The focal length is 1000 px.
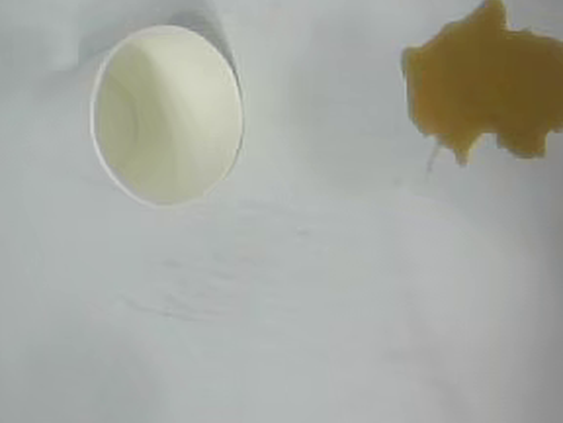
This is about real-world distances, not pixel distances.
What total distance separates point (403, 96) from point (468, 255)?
2.41 inches

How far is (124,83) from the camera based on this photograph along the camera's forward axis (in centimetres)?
45.8

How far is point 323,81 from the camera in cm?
38.4

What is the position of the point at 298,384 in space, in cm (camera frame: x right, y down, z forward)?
(0.7, 7.1, 40.4)

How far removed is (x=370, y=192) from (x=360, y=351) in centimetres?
6.1

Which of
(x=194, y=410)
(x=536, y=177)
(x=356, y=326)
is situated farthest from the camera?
(x=194, y=410)

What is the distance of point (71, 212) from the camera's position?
1.671ft

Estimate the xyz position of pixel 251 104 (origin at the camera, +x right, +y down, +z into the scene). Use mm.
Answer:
(-12, -43, 412)

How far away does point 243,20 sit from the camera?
412 mm

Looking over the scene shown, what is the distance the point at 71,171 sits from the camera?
0.51 meters

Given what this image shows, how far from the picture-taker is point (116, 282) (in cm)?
48.7

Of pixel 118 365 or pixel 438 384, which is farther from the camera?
pixel 118 365

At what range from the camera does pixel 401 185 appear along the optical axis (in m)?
0.36

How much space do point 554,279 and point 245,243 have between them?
146mm

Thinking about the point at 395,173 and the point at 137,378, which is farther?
the point at 137,378

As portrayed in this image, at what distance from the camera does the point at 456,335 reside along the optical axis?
34.8 cm

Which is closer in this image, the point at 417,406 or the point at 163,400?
the point at 417,406

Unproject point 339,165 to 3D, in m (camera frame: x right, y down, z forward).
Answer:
(0.022, -0.017, 0.381)

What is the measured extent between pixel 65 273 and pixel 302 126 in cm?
18.2

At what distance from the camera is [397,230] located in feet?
1.19

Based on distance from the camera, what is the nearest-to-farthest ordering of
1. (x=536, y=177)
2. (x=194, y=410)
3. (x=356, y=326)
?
1. (x=536, y=177)
2. (x=356, y=326)
3. (x=194, y=410)
